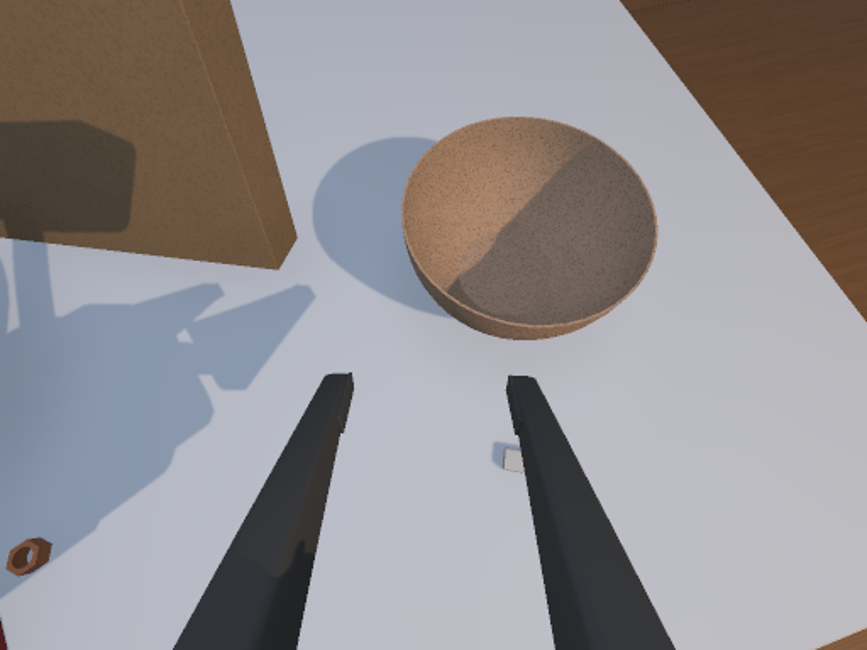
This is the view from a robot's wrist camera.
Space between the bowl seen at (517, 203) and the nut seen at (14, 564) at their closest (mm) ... 215 millimetres
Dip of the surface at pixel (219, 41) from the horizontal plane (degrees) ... 90°
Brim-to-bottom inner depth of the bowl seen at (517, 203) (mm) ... 58 millimetres
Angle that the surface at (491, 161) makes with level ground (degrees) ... 72°
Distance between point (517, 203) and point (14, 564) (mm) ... 311 millimetres
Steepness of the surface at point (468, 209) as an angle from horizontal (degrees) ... 49°
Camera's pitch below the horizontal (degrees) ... 69°
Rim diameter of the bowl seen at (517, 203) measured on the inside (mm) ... 115 millimetres
